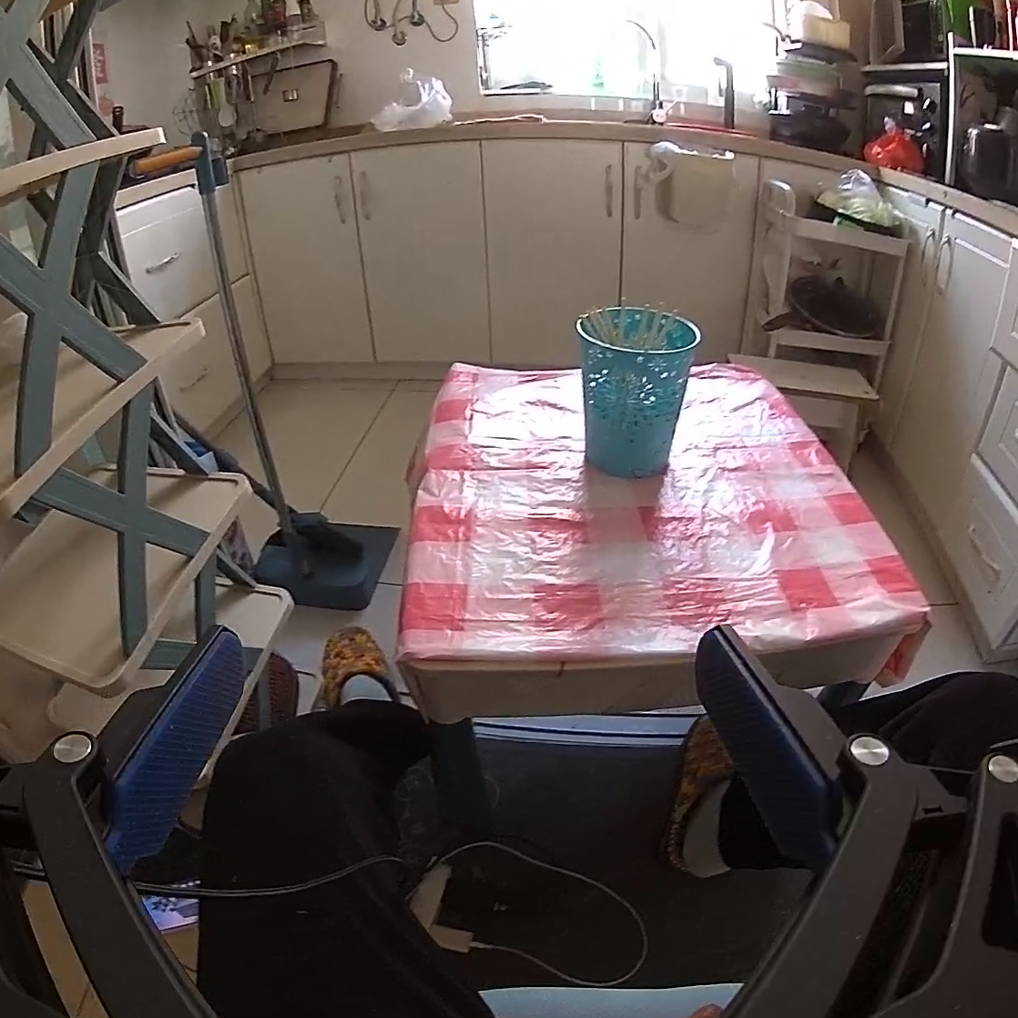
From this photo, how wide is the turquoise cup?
Approximately 4 in
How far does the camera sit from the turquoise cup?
Approximately 21 in
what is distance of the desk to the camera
Approximately 18 in
